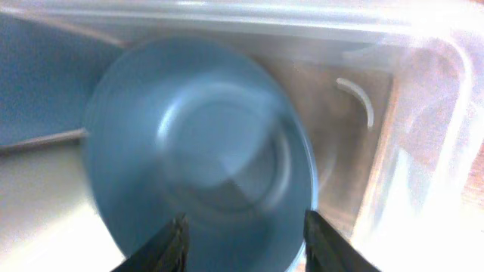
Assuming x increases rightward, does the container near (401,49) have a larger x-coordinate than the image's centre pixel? yes
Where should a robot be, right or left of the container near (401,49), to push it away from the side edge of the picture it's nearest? right
